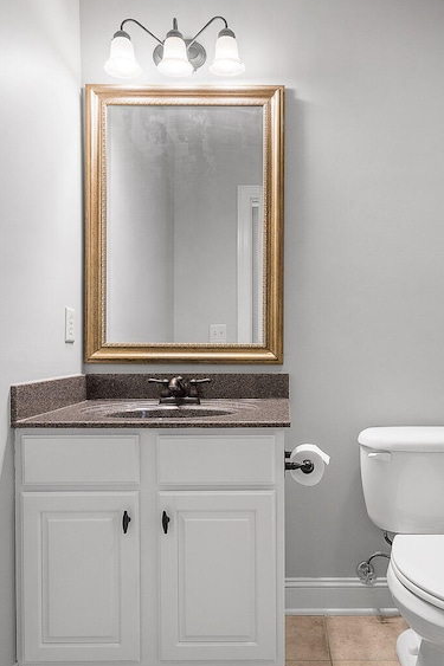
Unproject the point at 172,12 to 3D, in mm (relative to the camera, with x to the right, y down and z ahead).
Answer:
(-177, -1169, 2434)

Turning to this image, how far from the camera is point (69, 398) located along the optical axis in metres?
2.27

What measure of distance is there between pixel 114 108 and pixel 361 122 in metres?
0.90

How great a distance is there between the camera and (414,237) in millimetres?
2368

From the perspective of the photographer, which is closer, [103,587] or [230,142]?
[103,587]

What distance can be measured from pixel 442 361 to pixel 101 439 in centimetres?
125

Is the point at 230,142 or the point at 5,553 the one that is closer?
the point at 5,553

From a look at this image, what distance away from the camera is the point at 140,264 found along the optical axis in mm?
2462

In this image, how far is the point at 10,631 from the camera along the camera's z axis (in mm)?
1867

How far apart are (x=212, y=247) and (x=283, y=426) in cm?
85

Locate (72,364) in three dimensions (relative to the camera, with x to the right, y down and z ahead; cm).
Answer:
(-52, 11, 237)

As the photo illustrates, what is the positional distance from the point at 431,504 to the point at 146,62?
1855mm

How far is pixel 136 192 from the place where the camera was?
245 cm

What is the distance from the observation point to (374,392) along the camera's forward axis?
7.81ft

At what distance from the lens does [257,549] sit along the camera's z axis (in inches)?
71.7

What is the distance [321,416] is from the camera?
240 centimetres

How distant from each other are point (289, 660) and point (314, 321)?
1.14 m

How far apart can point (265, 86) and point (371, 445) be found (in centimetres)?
132

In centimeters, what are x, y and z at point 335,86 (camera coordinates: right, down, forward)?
(42, -90, 239)

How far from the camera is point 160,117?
7.96 ft

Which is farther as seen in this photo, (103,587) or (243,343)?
(243,343)
